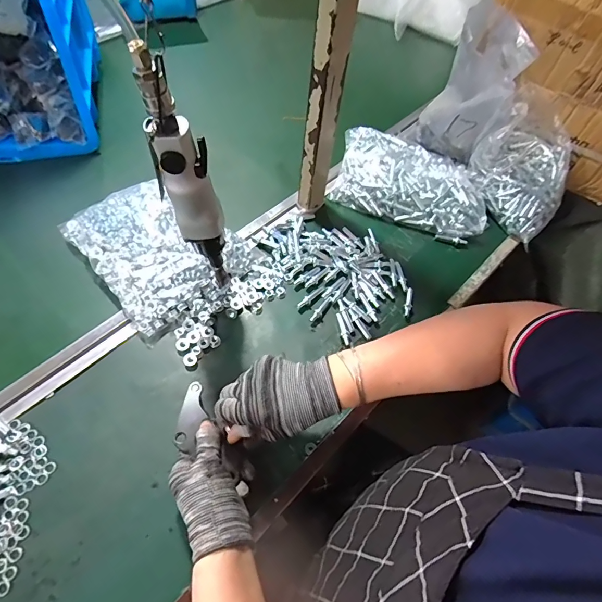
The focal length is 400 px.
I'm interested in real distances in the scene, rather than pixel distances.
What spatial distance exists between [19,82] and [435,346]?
0.769 meters

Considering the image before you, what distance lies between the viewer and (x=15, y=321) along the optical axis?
1.704 feet

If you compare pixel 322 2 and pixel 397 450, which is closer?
pixel 322 2

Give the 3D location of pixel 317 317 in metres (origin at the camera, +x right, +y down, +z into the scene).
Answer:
(0.023, 0.024, 0.556)

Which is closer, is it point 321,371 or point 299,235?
point 321,371

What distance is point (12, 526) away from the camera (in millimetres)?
404

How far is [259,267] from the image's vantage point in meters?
0.585

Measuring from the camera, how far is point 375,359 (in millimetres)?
406

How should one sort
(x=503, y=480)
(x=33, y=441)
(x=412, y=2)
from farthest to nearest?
(x=412, y=2) → (x=33, y=441) → (x=503, y=480)

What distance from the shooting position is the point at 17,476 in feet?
1.401

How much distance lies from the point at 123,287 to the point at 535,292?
1081 millimetres

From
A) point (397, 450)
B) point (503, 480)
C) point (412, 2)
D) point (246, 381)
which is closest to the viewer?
point (503, 480)

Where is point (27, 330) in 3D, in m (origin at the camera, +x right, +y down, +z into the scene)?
(-0.352, 0.038, 0.515)

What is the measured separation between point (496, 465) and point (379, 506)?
0.099 metres

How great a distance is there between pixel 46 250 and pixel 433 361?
55.2cm

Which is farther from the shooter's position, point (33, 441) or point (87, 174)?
point (87, 174)

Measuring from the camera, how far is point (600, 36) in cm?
55.6

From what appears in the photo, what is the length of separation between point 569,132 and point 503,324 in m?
0.490

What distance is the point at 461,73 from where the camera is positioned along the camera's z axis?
0.669 metres

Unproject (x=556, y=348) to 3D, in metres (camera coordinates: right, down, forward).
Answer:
(0.222, 0.041, 0.346)

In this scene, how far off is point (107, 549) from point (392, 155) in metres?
0.679

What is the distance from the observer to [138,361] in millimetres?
504

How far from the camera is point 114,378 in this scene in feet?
1.608
